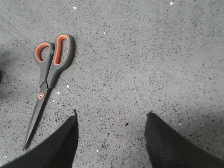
I need to know whether the scissors at (49, 75) is less than 0.1 metres from the hand's fingertips. Format: JSON -> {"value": false}
